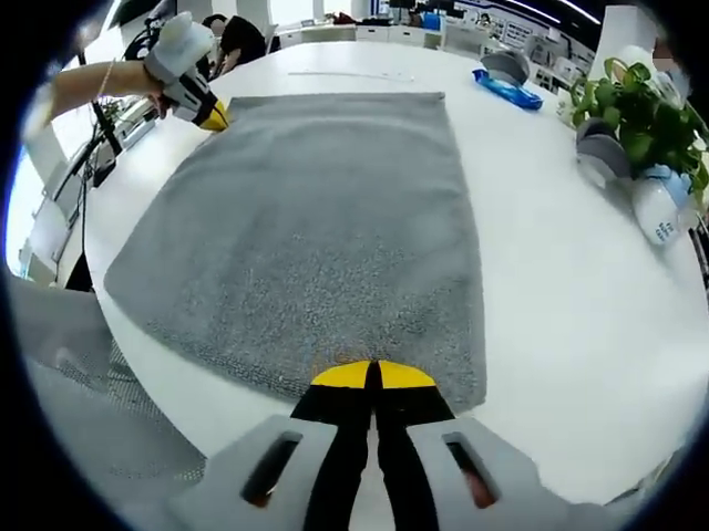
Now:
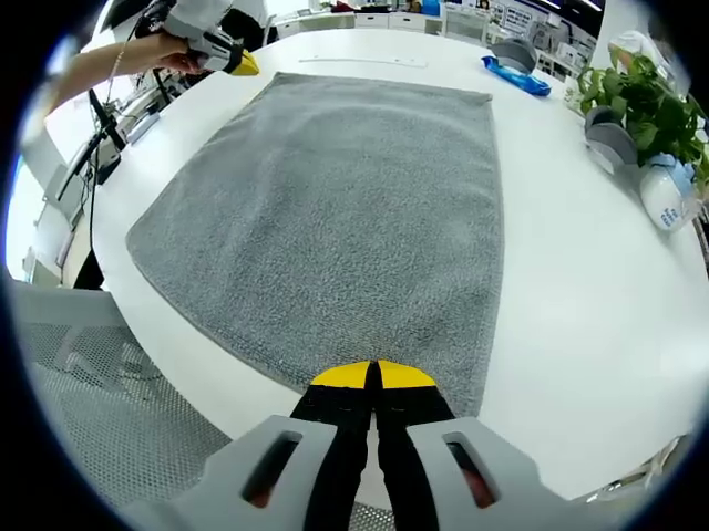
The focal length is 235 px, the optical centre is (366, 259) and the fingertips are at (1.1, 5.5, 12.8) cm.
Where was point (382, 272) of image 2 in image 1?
[365, 275]
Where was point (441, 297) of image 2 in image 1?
[426, 288]
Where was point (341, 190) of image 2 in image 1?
[316, 202]
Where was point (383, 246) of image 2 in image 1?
[362, 249]
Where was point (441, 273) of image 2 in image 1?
[422, 267]
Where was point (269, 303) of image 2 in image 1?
[259, 323]
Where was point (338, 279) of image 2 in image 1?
[323, 288]
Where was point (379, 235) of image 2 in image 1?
[357, 239]
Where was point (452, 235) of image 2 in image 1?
[426, 229]
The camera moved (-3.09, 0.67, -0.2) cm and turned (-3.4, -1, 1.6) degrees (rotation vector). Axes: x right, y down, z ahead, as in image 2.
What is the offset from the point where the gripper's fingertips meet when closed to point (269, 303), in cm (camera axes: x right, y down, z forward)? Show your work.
Same point in image 1: (259, 323)
Lens distortion: too large to triangulate
Estimated depth ≈ 13.8 cm
Right of the camera ≈ -6.1 cm
Down from the camera ≈ 2.8 cm
Offset = (right, down, depth) - fingertips = (-6.1, 2.8, 13.8) - (1.1, 5.5, 12.8) = (-7.2, -2.7, 1.0) cm
Between the fingers? no
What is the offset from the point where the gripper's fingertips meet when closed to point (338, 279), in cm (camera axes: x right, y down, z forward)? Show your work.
Same point in image 1: (323, 288)
Lens distortion: too large to triangulate
Estimated depth ≈ 14.4 cm
Right of the camera = (x - centre x) · depth / focal length = (338 - 366) · 14.4 / 235 = -1.7 cm
Down from the camera = (y - centre y) · depth / focal length = (279 - 259) · 14.4 / 235 = 1.2 cm
Offset = (right, down, depth) - fingertips = (-1.7, 1.2, 14.4) - (1.1, 5.5, 12.8) = (-2.8, -4.3, 1.6) cm
Between the fingers? no
